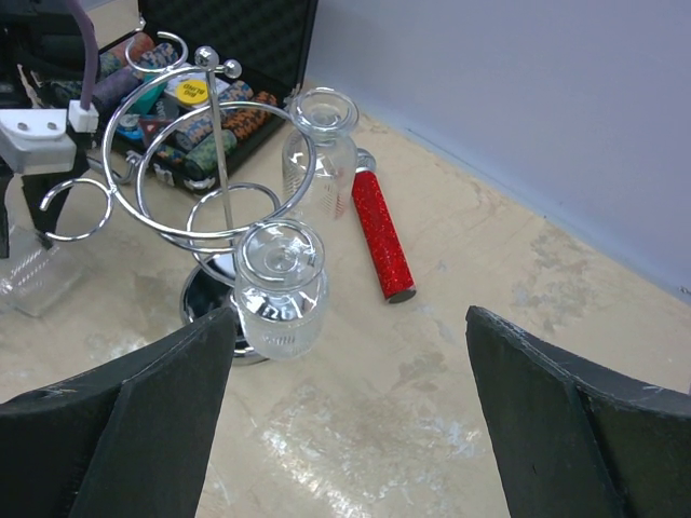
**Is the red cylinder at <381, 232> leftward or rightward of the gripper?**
Relative to the end effector, the red cylinder at <381, 232> falls on the right.

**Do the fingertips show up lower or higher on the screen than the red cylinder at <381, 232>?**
In the camera image, the fingertips appear lower than the red cylinder at <381, 232>.

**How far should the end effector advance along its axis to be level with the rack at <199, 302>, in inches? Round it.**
Counting only the direction the gripper points, the rack at <199, 302> is ahead of the jaw tips by 7 in.

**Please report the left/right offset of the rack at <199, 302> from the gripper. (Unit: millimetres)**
Compared with the fingertips, the rack at <199, 302> sits off to the side by 172 mm left.

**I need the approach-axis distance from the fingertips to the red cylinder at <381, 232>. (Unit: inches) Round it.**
For the fingertips to be even with the red cylinder at <381, 232>, the arm must advance 12 in.

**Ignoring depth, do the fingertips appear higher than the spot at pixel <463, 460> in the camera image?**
Yes.

